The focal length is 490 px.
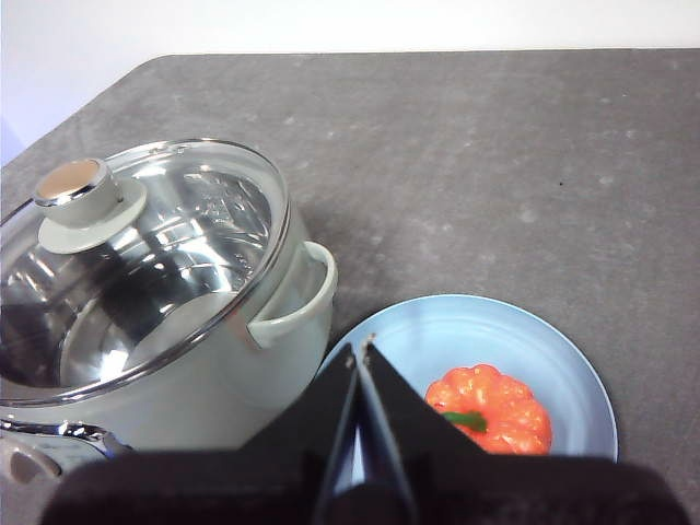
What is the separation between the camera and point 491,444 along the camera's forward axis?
274 millimetres

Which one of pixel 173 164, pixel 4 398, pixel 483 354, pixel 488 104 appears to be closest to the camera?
pixel 4 398

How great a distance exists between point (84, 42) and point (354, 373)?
1161 mm

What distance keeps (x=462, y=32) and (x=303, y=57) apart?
267mm

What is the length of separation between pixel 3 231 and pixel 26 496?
0.650ft

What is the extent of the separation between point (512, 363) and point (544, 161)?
0.248 metres

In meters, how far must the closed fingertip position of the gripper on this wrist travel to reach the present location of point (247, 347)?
0.170

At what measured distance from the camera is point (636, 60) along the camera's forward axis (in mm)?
607

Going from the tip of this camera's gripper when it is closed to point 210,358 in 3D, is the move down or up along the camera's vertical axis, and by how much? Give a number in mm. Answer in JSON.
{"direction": "down", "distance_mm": 28}

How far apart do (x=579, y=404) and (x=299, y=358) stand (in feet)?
0.616

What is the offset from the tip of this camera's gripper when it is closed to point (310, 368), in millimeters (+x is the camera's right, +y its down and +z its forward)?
(-34, 50, 216)

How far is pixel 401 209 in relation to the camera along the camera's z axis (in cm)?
50.8

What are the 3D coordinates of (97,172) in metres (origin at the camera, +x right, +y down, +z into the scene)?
(-0.160, -0.055, 0.305)

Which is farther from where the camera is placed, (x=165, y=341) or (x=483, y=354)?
(x=165, y=341)

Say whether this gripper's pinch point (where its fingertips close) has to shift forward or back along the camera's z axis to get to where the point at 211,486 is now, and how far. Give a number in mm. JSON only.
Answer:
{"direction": "back", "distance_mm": 81}

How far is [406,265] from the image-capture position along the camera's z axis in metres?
0.454

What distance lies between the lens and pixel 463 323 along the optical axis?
385 mm

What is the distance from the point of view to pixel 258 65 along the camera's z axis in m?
0.838

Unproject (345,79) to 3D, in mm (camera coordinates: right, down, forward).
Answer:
(-20, -271, 735)

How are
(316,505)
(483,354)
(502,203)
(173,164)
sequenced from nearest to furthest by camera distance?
(316,505) < (483,354) < (173,164) < (502,203)

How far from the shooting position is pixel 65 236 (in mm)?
306

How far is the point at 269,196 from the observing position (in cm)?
34.6

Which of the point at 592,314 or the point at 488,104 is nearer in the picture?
the point at 592,314

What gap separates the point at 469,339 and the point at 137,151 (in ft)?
0.987

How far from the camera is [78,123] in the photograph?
81.8cm

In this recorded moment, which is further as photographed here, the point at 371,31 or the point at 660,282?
the point at 371,31

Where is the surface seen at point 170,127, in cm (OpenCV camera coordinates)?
(-28.2, -20.0, 74.1)
